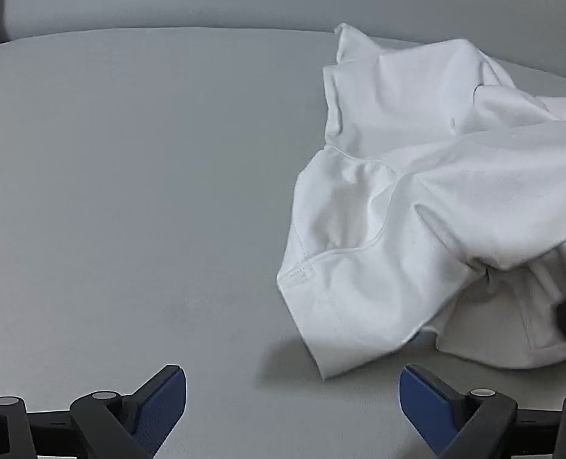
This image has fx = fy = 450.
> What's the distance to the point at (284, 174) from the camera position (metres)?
approximately 0.304 m
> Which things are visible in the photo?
A crumpled white cloth item, a grey surface and the two blue and black fingers of a gripper are visible.
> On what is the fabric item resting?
On a grey surface.
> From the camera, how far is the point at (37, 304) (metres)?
approximately 0.232 m
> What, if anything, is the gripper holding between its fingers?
The gripper is not holding anything between its fingers.
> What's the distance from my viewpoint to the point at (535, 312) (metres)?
approximately 0.215 m
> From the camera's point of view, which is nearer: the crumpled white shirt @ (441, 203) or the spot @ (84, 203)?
the crumpled white shirt
